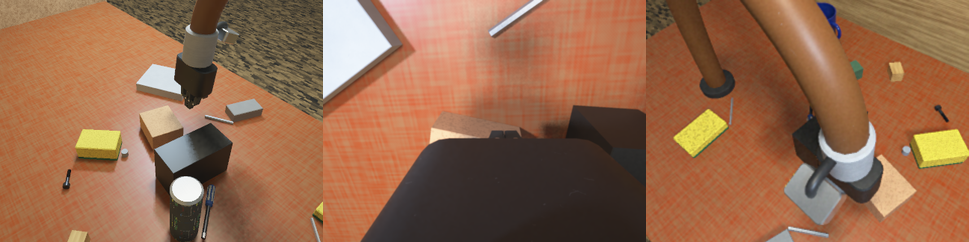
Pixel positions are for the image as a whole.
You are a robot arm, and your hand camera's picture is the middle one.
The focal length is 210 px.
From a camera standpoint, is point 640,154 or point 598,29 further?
point 598,29

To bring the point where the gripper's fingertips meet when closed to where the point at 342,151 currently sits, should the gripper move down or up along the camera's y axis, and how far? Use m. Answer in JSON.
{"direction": "down", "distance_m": 0.028}

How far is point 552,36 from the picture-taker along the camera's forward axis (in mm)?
207

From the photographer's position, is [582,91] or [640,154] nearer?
[640,154]

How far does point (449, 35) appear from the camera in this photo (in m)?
0.21

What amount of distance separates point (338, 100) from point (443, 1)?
0.17 metres

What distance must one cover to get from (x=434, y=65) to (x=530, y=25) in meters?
0.10

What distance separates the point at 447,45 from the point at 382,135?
0.457 feet

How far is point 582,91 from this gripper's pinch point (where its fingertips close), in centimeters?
11.9

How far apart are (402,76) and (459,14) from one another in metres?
0.09

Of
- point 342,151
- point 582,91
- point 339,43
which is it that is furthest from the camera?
point 342,151

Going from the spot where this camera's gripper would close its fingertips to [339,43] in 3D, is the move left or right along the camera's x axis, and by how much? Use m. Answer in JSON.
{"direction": "left", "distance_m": 0.149}

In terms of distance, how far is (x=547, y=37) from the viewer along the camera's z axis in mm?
207

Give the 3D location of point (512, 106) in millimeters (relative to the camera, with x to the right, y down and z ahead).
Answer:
(32, -17, 238)

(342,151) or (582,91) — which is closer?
(582,91)

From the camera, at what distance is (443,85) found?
23.3 centimetres

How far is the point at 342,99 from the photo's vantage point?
0.25 m

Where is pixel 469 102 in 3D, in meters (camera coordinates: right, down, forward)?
(-0.016, -0.021, 0.240)

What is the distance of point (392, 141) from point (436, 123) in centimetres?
8.9

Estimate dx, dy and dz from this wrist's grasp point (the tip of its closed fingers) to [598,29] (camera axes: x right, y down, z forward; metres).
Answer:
(0.093, -0.100, 0.039)

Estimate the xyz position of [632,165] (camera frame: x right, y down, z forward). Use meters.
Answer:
(0.109, 0.033, 0.156)

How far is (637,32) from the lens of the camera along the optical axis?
201mm

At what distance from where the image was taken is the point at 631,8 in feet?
0.63

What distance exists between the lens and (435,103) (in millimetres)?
243

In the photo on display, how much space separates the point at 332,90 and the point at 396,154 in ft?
0.34

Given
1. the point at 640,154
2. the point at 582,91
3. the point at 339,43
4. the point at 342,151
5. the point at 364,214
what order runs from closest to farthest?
1. the point at 640,154
2. the point at 339,43
3. the point at 582,91
4. the point at 342,151
5. the point at 364,214

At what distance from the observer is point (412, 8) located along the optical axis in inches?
8.03
